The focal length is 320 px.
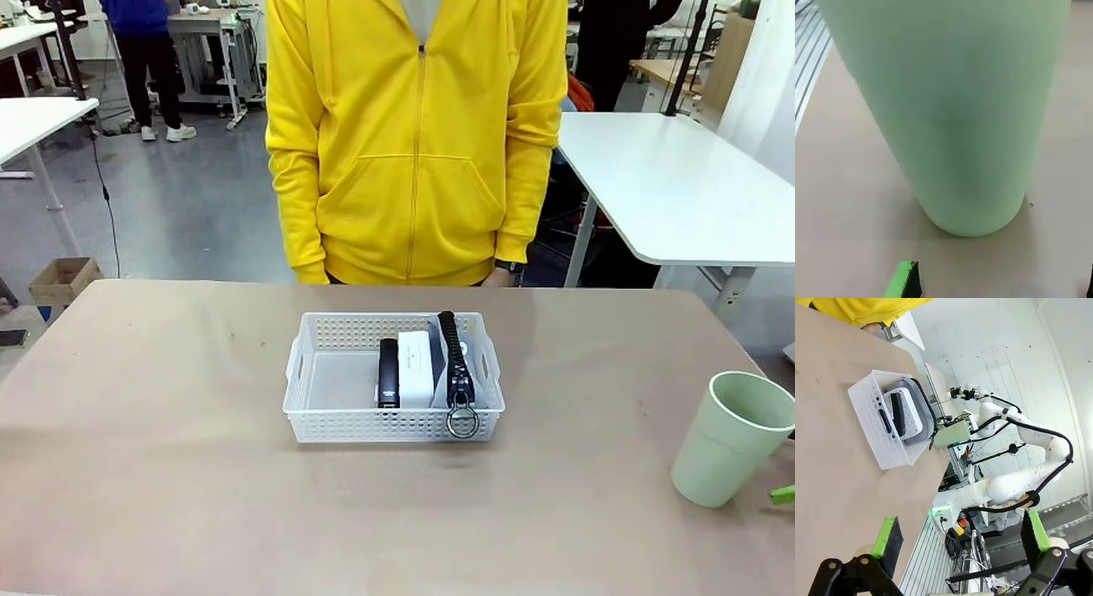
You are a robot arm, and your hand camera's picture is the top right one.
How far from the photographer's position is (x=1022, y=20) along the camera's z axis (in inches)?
3.09

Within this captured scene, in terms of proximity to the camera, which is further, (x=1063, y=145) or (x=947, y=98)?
(x=1063, y=145)

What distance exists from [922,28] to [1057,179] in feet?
0.51

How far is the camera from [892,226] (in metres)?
0.20

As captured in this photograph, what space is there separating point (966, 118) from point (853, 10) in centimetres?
4.8

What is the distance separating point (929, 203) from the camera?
0.16 m

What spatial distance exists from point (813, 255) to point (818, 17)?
2.316 ft

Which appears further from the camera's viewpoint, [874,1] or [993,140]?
[993,140]

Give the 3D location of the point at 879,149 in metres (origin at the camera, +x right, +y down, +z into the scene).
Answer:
(-0.050, 0.000, 0.242)

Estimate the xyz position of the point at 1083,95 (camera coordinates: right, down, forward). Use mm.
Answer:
(114, -46, 246)

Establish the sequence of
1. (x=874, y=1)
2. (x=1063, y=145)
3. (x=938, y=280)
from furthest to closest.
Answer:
1. (x=1063, y=145)
2. (x=938, y=280)
3. (x=874, y=1)

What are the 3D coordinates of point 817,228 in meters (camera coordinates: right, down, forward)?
(-0.088, 0.053, 0.206)

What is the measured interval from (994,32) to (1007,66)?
0.01 meters

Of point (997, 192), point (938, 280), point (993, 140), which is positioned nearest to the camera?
point (993, 140)

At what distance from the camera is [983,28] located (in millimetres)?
76

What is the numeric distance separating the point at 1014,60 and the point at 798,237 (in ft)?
0.61

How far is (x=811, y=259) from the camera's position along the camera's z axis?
0.19 m

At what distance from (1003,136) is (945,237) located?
0.09 meters

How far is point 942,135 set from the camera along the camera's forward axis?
0.361 feet

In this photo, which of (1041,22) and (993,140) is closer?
(1041,22)

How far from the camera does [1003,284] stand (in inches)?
6.44

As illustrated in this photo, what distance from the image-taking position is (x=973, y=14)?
0.07m

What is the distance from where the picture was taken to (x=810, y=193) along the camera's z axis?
22.5 cm
